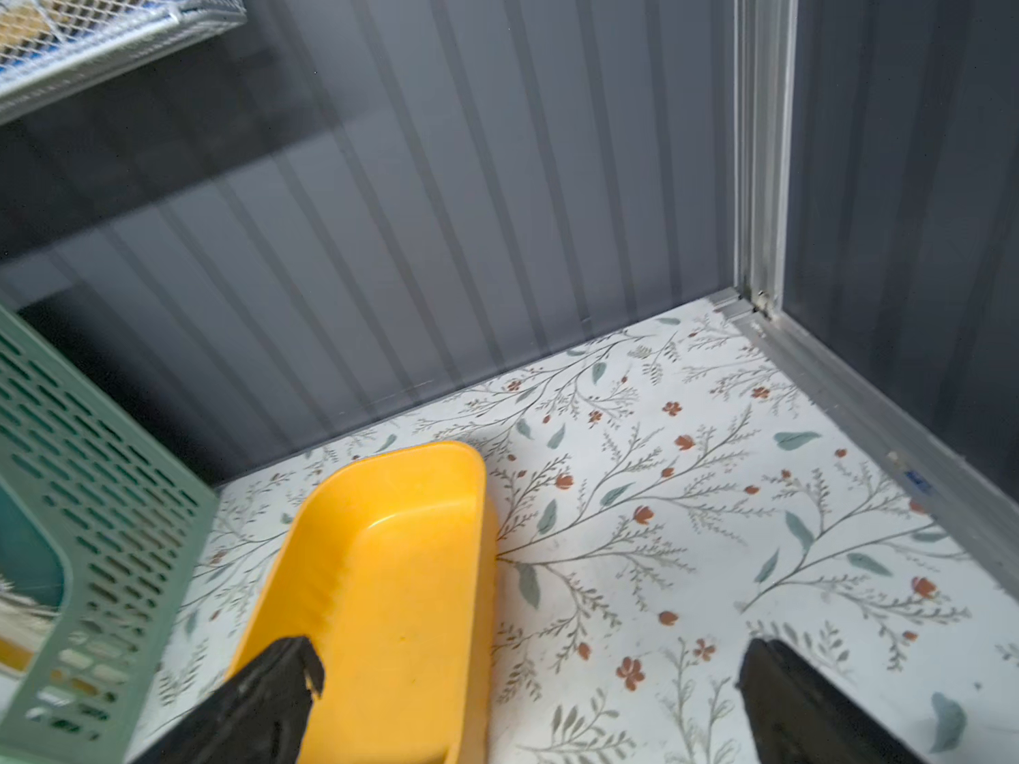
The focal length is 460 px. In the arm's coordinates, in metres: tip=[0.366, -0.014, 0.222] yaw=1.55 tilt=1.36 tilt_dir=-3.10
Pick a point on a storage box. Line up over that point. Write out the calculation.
Storage box: at (393, 603)
Spot straight below the gripper: below the image
Offset right in the image: about -0.184 m
Offset up in the image: about 0.147 m
Image right, in the arm's axes = (cos(yaw), sin(yaw)) = (cos(1.55), sin(1.55)) = (0.021, 1.000)
Image up, in the arm's axes = (-sin(yaw), cos(yaw)) = (-1.000, 0.021)
Move = offset right * image right + offset up * image up = -0.184 * (0.021, 1.000) + 0.147 * (-1.000, 0.021) = (-0.151, -0.181) m
Target = tip + move = (0.366, -0.014) + (-0.151, -0.181) = (0.215, -0.195) m
Length of the move = sqrt((-0.151)^2 + (-0.181)^2) = 0.236 m
Lined up before the move (within 0.02 m)? 0.236 >= 0.02, so no
